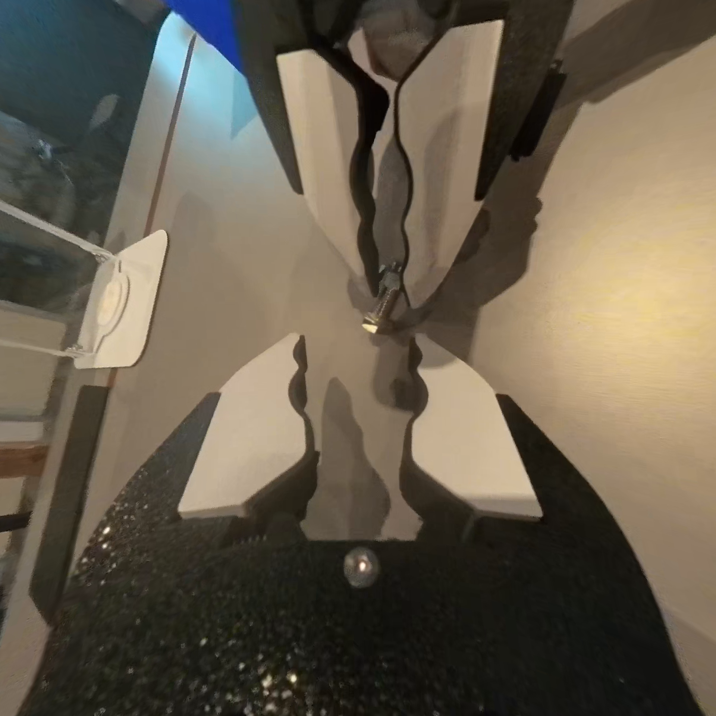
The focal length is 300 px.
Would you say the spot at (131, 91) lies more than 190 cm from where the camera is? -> No
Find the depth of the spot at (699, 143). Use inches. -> About 4.4 in
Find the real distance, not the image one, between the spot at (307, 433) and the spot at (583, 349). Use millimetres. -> About 112 mm
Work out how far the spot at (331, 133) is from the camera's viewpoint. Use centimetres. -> About 10.3 cm
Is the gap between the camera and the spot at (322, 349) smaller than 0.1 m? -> No
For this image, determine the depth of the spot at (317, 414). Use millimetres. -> About 183 mm
